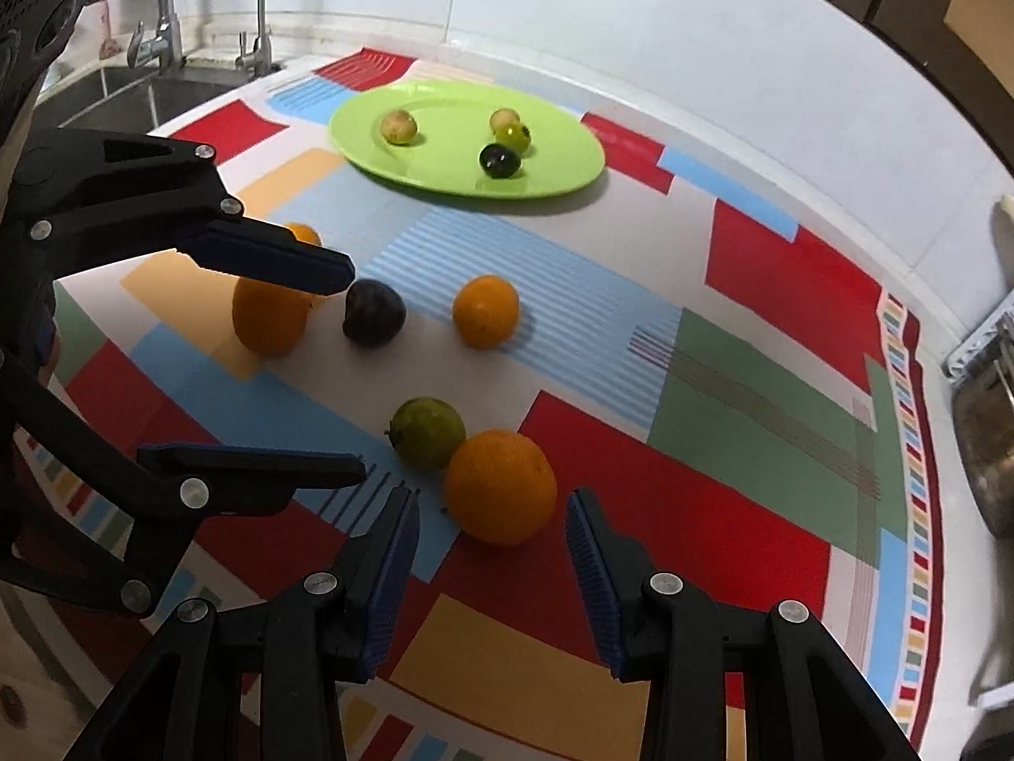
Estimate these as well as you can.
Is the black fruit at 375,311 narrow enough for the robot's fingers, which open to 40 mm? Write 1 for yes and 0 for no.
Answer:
1
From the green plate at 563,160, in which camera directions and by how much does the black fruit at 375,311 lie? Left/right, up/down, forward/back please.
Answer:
left: 105 mm; down: 141 mm; back: 132 mm
